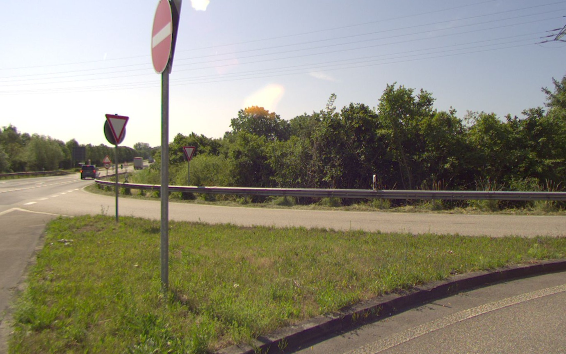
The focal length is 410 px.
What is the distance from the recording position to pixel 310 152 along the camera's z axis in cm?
2510

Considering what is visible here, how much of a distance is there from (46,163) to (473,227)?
8164 centimetres

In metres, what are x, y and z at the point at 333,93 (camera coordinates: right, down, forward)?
(2.73, -4.35, 22.04)

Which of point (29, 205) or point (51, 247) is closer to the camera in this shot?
point (51, 247)

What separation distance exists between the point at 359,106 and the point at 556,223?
12.7 m

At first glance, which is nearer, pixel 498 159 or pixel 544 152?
pixel 498 159

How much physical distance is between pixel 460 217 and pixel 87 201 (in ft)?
53.0

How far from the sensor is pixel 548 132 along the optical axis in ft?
78.0

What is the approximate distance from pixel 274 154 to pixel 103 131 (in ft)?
48.5

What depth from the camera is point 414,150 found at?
24.3 metres

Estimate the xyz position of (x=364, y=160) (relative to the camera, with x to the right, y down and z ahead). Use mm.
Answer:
(4550, -891, 22678)

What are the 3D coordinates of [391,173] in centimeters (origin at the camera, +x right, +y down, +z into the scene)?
(651, -17, 2440)

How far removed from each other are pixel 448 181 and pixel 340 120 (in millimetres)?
7834

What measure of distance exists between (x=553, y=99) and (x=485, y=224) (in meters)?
20.3

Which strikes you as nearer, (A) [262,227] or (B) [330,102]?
(A) [262,227]

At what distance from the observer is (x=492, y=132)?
21.0 metres

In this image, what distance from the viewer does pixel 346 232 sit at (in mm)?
8932

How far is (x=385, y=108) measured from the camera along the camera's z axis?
840 inches

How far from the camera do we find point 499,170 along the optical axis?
77.0ft

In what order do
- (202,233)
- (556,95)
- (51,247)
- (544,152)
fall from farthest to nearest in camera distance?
1. (556,95)
2. (544,152)
3. (202,233)
4. (51,247)

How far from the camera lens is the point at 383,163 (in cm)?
2357

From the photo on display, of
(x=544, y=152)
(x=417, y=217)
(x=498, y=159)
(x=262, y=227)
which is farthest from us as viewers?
(x=544, y=152)

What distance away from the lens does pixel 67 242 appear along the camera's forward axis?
7489 mm
